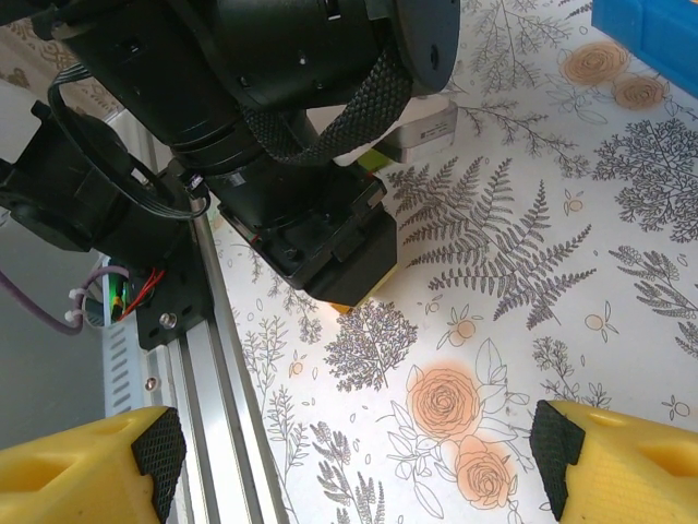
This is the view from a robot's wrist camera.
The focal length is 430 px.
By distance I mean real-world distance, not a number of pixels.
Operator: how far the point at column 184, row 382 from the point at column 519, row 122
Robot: roughly 31.2 centimeters
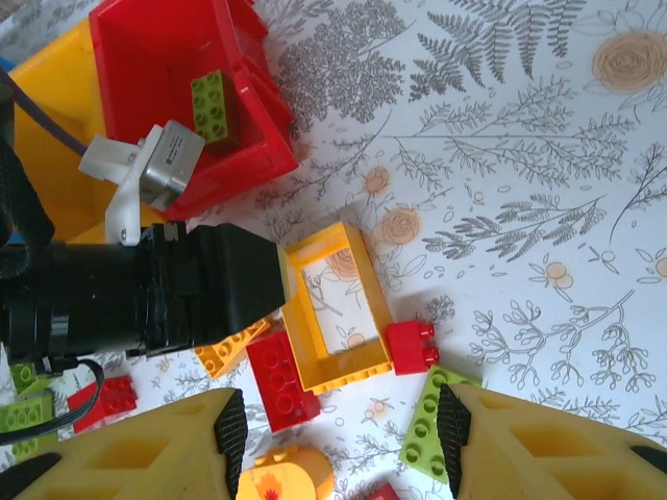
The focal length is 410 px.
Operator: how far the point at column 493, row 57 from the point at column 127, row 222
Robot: roughly 25.9 centimeters
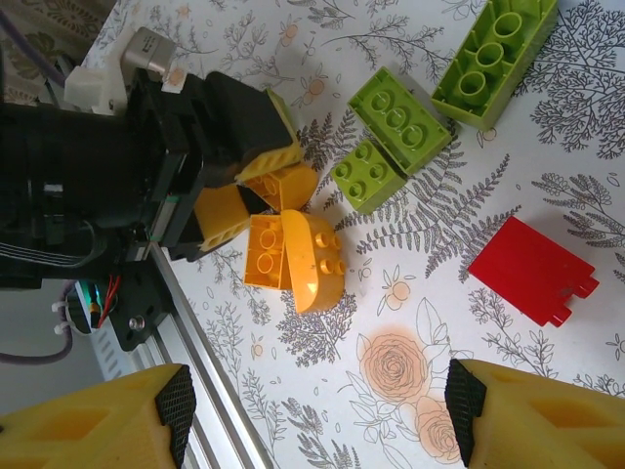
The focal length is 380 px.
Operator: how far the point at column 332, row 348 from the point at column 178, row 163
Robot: roughly 14.6 centimeters
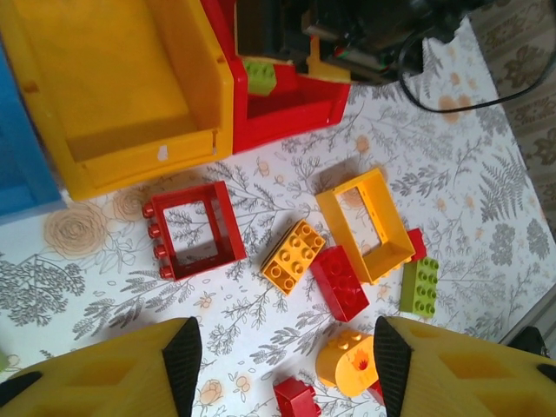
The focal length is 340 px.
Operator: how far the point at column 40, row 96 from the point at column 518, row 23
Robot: roughly 66.4 centimeters
